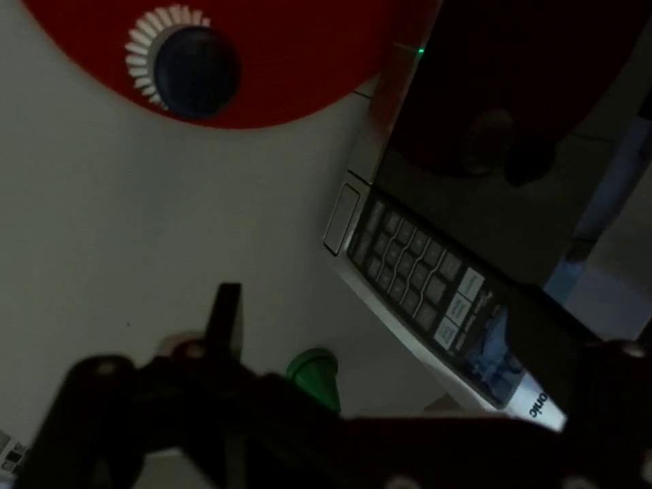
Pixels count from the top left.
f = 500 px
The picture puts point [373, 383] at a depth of 67.7 centimetres.
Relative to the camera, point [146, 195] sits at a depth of 41.2 centimetres.
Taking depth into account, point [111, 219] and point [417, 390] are 50.7 centimetres apart.
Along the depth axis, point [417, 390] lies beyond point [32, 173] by 37.1 centimetres.
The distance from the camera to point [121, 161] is 38.9 centimetres.
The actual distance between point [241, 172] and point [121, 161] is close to 10.4 centimetres.
